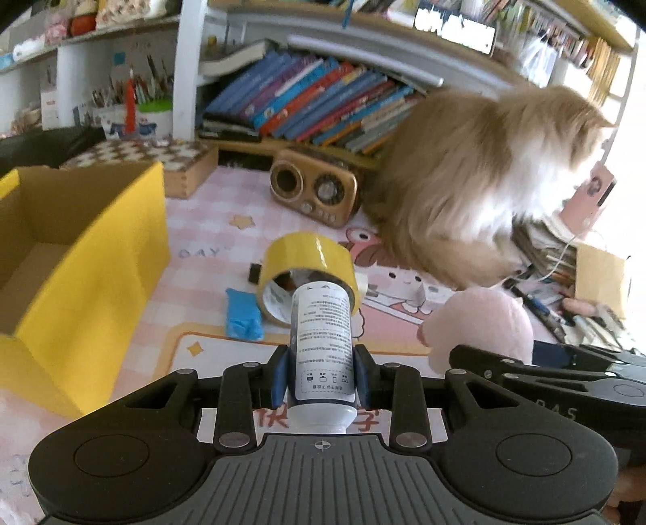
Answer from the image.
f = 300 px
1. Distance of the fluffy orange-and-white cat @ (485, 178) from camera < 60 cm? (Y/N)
Y
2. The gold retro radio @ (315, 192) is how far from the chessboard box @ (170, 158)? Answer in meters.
I get 0.251 m.
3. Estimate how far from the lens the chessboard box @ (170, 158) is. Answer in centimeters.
It's 41.6 cm away.
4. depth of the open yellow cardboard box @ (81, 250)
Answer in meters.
The camera is 0.144 m from the open yellow cardboard box @ (81, 250).
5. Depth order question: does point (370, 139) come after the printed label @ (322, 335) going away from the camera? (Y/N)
Y
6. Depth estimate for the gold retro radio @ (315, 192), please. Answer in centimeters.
Close to 40.5 cm.
